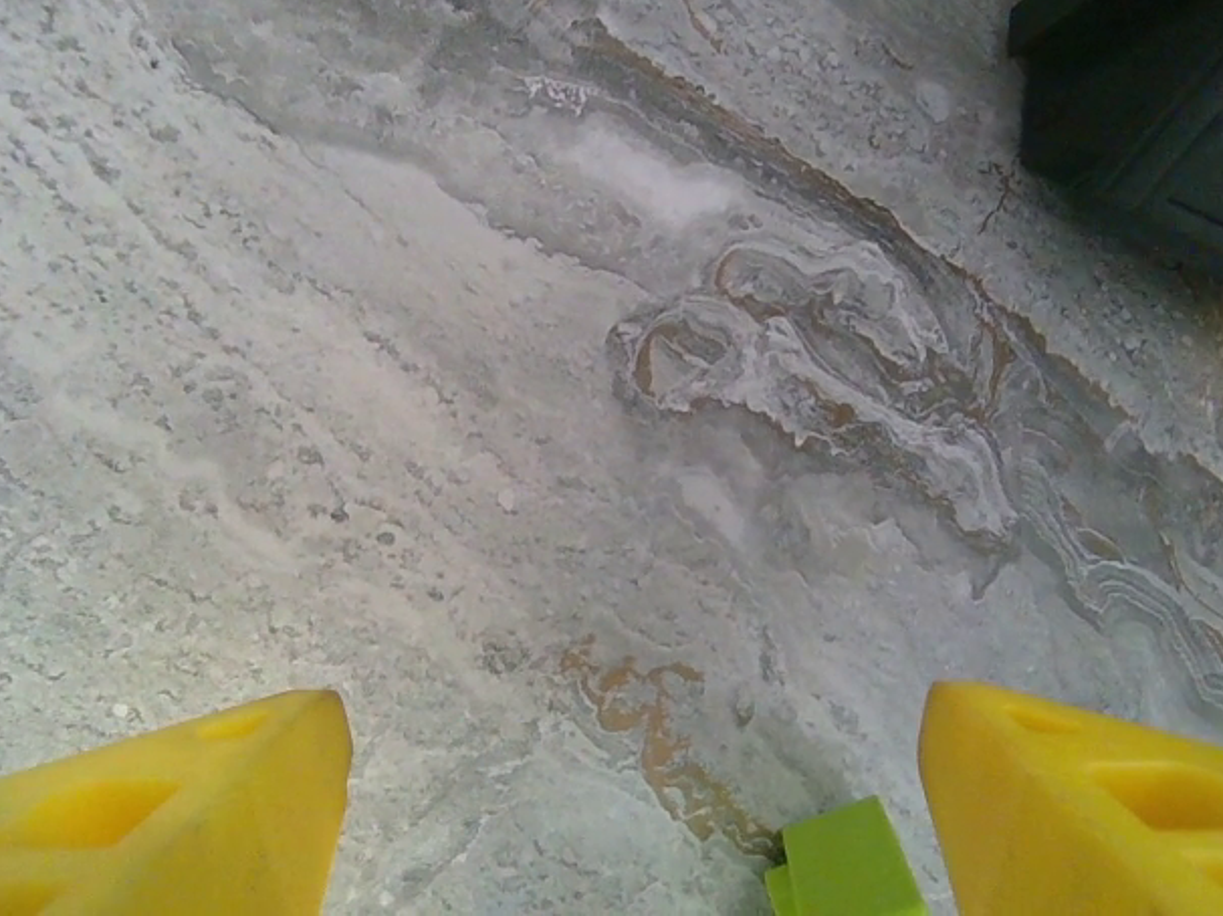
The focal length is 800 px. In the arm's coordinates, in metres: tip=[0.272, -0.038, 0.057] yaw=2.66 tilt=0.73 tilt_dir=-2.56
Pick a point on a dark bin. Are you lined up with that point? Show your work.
Dark bin: pixel (1131, 39)
Where the gripper would land if it went straight down: (524, 684)
Offset right in the picture ≈ 0.124 m
Offset up in the picture ≈ 0.132 m
Picture right, in the arm's axes = (cos(yaw), sin(yaw)) = (cos(2.66), sin(2.66)) = (-0.886, 0.463)
Picture up, in the arm's axes = (-sin(yaw), cos(yaw)) = (-0.463, -0.886)
Move = offset right × picture right + offset up × picture up = 0.124 × (-0.886, 0.463) + 0.132 × (-0.463, -0.886) = (-0.171, -0.060) m
Goal = tip + move = (0.272, -0.038) + (-0.171, -0.060) = (0.101, -0.098) m
Distance to move = √((-0.171)² + (-0.060)²) = 0.181 m
Lined up (within 0.02 m)? 0.181 ≥ 0.02, so no
